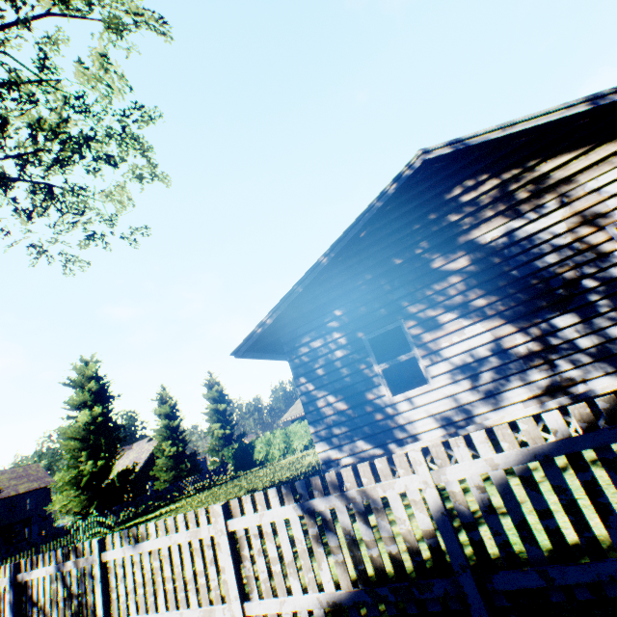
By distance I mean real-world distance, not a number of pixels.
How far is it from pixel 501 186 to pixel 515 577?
6770 mm

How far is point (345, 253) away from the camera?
7.96 meters

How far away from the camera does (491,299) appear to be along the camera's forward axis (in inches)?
248

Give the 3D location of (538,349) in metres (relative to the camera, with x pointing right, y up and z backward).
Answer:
(4.32, -0.77, -5.80)

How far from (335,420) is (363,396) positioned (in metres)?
0.93

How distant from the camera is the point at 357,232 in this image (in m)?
7.40

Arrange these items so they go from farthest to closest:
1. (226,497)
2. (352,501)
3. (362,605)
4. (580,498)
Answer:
(226,497) > (580,498) > (362,605) > (352,501)

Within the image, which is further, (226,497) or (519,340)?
(226,497)

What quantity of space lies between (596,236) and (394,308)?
3857mm

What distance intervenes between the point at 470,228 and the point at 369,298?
2.64 m

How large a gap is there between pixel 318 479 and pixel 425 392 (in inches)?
159

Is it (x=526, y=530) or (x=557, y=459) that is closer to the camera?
(x=526, y=530)

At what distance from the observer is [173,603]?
384 centimetres

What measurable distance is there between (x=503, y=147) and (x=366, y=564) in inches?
321

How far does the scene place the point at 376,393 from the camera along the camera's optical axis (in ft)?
22.9

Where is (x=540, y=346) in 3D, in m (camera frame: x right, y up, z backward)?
(4.36, -0.72, -5.80)

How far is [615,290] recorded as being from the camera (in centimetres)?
545

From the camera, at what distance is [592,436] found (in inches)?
92.0

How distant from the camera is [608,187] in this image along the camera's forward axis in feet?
18.9

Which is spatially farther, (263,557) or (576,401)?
(576,401)

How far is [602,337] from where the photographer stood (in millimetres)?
5426

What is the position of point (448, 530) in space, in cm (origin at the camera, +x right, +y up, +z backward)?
(118, -188, -260)

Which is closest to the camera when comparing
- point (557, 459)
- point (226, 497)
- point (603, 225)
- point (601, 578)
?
point (601, 578)
